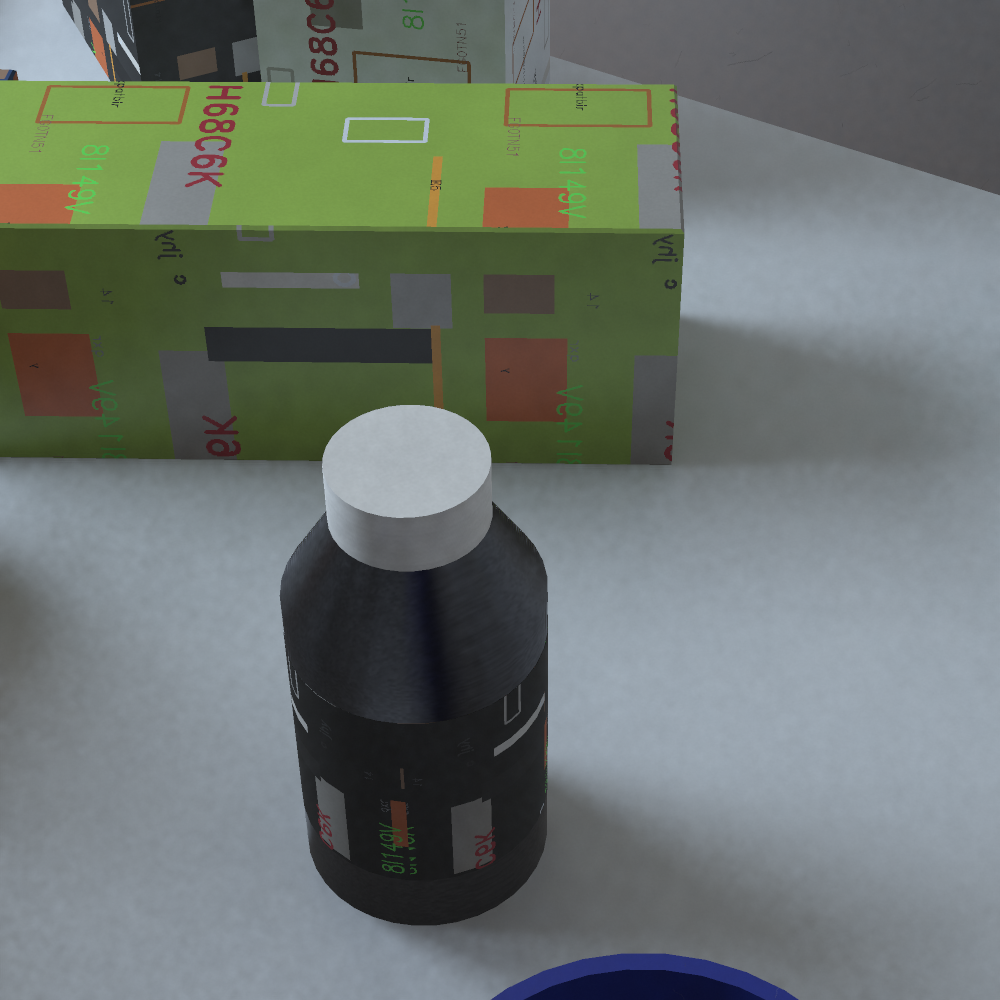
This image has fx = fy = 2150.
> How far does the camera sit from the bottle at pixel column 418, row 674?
38.4 cm.
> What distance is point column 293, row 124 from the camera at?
Looks like 51.8 cm.
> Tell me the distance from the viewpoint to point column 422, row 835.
41.4 cm from the camera.
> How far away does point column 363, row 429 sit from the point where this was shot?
Roughly 38.7 cm from the viewpoint.
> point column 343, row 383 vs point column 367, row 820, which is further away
The more distant is point column 343, row 383.
